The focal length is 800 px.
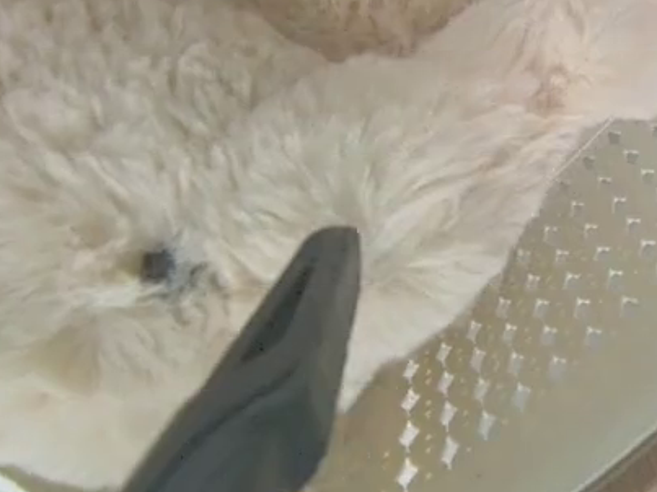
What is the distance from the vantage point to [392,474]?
0.20 metres

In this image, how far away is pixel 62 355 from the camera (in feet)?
0.48

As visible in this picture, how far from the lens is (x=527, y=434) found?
173 mm

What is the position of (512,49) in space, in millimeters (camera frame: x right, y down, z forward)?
(30, -33, 130)

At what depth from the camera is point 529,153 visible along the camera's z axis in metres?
0.14

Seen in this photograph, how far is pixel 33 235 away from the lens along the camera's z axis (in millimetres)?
143

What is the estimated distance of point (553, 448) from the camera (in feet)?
0.54

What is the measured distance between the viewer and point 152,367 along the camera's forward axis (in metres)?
0.15

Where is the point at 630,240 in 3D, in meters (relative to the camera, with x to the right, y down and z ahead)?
(0.076, -0.001, 0.196)

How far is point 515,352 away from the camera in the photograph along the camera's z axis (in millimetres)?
198

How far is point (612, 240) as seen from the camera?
203 mm

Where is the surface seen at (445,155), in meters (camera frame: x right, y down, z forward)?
(0.019, -0.015, 0.133)
